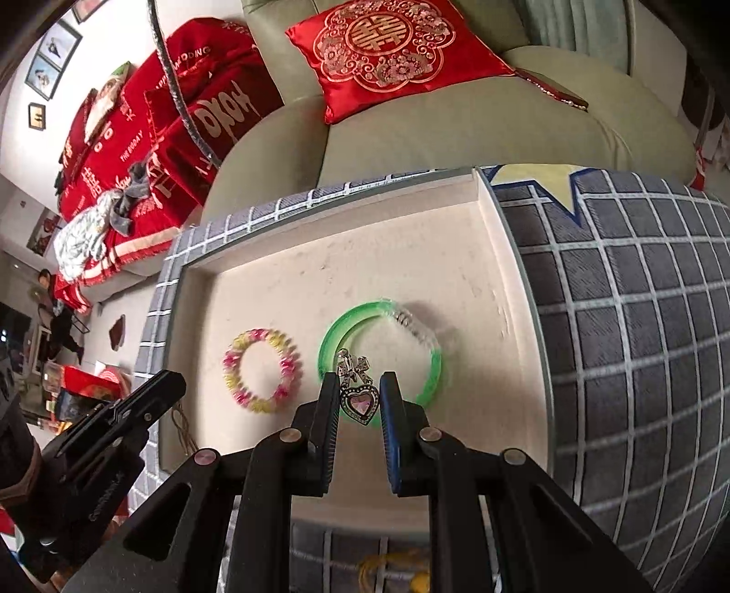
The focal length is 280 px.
Question: How much distance lies between the shallow cream tray at (493, 227) and the silver heart pendant at (360, 403), point to point? Answer in inches. Reply in plain English.
Answer: 5.3in or so.

Question: Can you tell how far the silver heart pendant at (360, 403) is from the camera? Answer in inches. Reply in plain English.
Answer: Maybe 5.0in.

Question: Estimate the extra distance from the camera to point (195, 282) compared with the shallow cream tray at (493, 227). Answer in inches. Reply in plain English.
Answer: It's 4.2in farther away.

Question: what is distance between point (261, 299) and point (575, 336)
Answer in inches. Reply in plain English.
Answer: Around 9.3in, point to point.

Question: What's the distance from my viewpoint to point (182, 475)? Answer in inches. Reply in plain English.
Answer: Its depth is about 2.2in.

Question: Under 2.3in from the camera, point (575, 336)? Yes or no?
Answer: No.

Question: As seen in the photo, which lies farther from the camera: point (261, 299) or point (314, 432)? Reply in plain English.
Answer: That would be point (261, 299).

Question: How far is point (562, 200) from me, looking through this camera? Answer in inches. Reply in plain English.
Answer: Roughly 6.3in from the viewpoint.

